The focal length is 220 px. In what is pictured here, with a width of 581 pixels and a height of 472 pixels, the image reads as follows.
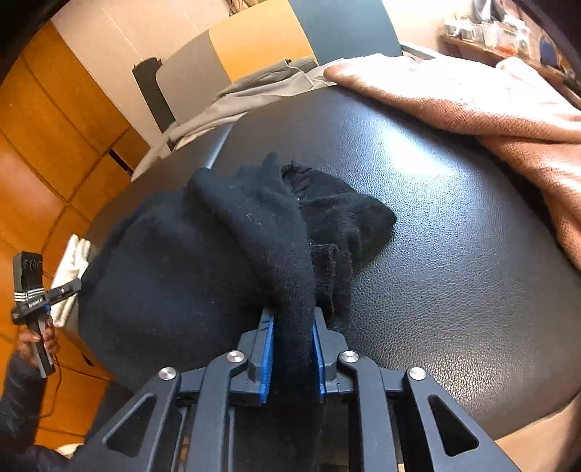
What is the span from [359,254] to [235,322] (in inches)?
3.77

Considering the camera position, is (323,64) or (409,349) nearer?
(409,349)

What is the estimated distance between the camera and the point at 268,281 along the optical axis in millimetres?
108

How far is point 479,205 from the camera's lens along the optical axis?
0.437 feet

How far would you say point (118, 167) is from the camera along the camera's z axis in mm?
1000

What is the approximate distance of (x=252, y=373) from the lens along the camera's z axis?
0.229 ft

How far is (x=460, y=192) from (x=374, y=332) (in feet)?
0.462

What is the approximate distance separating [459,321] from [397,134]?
0.208 metres

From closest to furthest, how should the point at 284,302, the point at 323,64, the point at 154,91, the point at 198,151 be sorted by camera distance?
the point at 284,302
the point at 198,151
the point at 323,64
the point at 154,91

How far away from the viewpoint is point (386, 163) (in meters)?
0.194

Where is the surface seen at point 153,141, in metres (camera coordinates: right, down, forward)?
(-1.020, -0.840, 1.285)

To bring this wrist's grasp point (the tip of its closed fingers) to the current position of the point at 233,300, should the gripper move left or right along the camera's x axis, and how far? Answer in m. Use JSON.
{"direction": "left", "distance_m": 0.035}

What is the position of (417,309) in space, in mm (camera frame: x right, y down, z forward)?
(83, 36, 125)

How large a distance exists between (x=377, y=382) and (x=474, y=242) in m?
0.135

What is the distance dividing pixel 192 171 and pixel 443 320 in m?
0.423

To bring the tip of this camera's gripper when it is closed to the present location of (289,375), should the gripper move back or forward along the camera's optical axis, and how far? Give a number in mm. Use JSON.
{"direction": "back", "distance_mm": 32}

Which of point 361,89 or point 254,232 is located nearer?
point 254,232

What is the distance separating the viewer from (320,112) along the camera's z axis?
0.295m

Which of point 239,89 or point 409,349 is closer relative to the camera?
point 409,349

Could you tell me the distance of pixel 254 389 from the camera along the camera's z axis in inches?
2.50

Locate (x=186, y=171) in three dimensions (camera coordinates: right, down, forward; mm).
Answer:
(-199, -159, 379)

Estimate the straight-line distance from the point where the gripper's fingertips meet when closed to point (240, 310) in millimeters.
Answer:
30

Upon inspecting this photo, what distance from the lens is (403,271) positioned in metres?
0.140

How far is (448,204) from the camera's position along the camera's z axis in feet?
0.483

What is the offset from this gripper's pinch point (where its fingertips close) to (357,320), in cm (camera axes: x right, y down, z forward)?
(4.3, 0.7, 0.9)

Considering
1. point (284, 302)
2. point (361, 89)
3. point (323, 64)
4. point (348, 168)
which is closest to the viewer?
point (284, 302)

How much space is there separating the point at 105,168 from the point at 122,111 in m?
0.527
